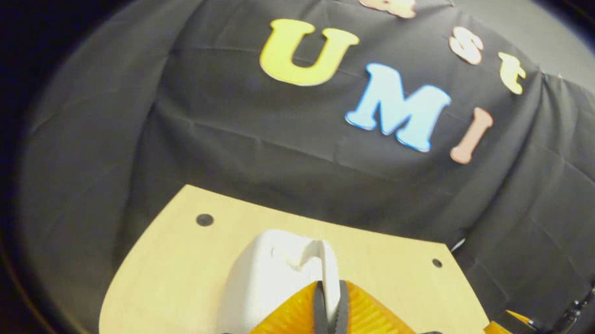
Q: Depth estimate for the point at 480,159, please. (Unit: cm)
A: 77.0 cm
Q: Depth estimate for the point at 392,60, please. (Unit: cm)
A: 70.3 cm
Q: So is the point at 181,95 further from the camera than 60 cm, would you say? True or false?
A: True
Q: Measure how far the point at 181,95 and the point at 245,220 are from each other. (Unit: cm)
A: 75.0 cm
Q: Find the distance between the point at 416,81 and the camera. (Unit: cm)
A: 72.3 cm
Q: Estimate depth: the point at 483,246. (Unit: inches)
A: 26.5 in
